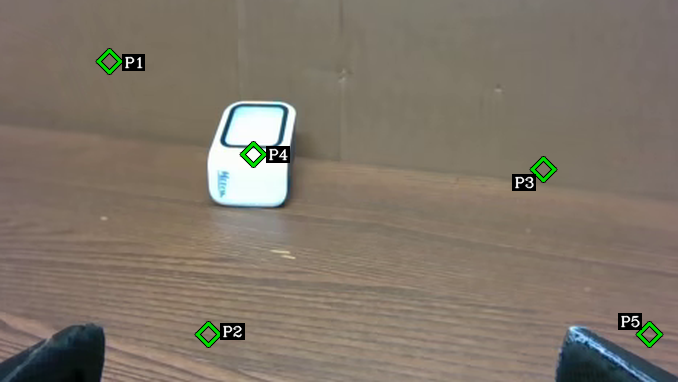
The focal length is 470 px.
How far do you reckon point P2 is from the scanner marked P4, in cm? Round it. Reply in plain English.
From point P2 to the scanner marked P4 it is 22 cm.
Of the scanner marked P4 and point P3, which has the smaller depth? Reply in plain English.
Of the scanner marked P4 and point P3, the shallower in depth is the scanner marked P4.
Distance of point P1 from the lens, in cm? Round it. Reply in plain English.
In camera coordinates, point P1 has a depth of 71 cm.
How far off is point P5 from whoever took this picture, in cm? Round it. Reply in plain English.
Relative to the camera, point P5 sits at a depth of 37 cm.
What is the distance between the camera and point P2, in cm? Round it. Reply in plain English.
The depth at point P2 is 36 cm.
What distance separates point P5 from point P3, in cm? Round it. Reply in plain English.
From point P5 to point P3 it is 27 cm.
